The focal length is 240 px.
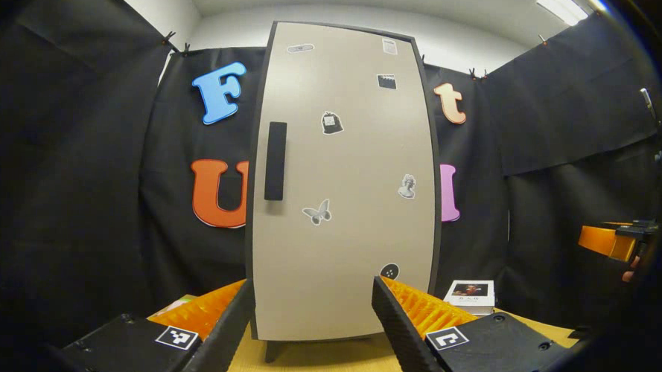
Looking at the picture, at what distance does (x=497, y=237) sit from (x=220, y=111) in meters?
1.517

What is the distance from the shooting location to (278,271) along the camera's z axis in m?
0.395

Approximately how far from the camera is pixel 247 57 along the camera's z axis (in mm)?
993

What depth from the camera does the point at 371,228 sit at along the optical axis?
429 mm

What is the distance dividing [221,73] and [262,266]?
3.391 feet

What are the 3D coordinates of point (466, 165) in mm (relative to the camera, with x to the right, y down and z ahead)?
(685, -108, 1062)

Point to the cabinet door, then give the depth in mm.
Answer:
(342, 181), 431 mm

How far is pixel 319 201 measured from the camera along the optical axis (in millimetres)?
420

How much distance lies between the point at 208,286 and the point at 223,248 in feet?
0.696

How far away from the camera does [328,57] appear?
1.520ft

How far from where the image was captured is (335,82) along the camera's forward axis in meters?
0.455

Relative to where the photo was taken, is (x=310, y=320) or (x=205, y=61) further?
(x=205, y=61)

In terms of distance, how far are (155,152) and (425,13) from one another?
2.608 meters

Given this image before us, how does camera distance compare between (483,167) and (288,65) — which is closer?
(288,65)

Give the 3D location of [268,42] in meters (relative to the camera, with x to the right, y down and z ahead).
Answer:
(-0.145, -0.382, 0.454)

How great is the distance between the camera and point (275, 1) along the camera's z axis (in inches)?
60.88

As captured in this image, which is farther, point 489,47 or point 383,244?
point 489,47

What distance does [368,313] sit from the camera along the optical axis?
1.338 ft
